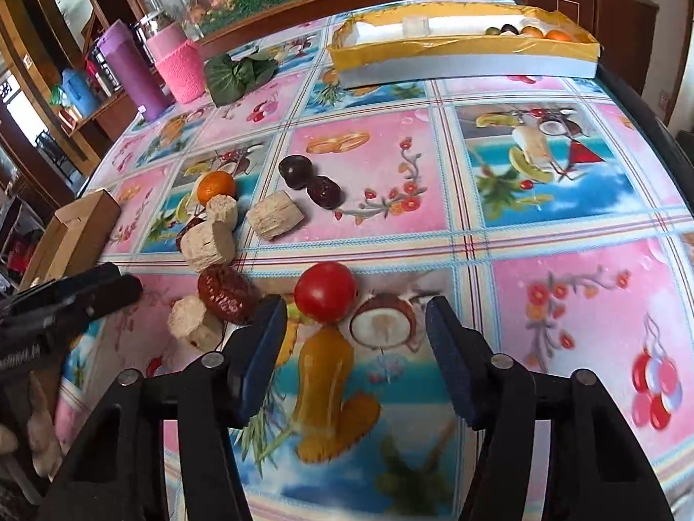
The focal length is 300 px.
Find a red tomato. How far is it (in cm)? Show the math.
Location: (324, 291)
Endpoints: (311, 318), (340, 263)
Apparent span = sqrt((340 - 311)**2 + (318 - 263)**2) = 62 px
True span ~ 3.1 cm
Depth = focal length * true span / apparent span = 300 * 3.1 / 62 = 15.0 cm
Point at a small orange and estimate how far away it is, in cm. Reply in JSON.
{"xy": [217, 182], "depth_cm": 22.2}
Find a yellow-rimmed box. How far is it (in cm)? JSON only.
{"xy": [439, 39], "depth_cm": 23.6}
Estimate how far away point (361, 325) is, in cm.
15.0
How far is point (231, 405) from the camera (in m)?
0.06
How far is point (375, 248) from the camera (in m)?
0.18
